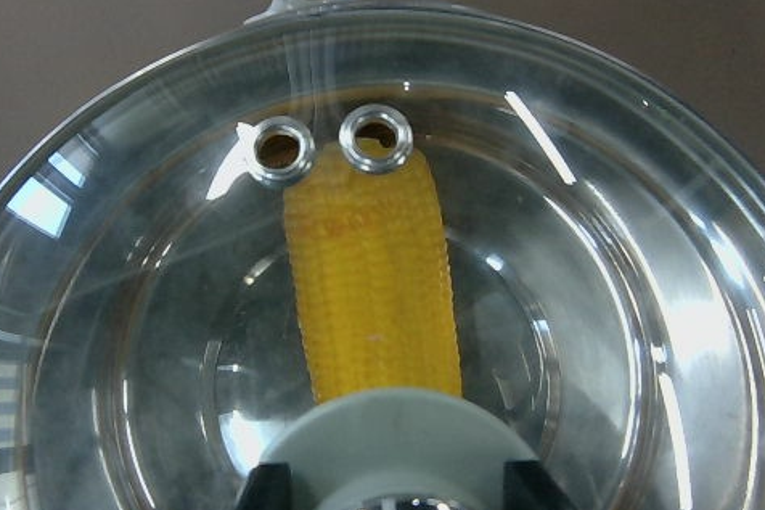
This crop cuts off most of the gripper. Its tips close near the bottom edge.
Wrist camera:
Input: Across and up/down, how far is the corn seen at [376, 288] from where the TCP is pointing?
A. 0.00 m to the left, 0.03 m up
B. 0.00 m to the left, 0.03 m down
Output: A
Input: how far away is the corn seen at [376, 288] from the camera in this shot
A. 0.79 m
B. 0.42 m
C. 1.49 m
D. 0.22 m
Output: D
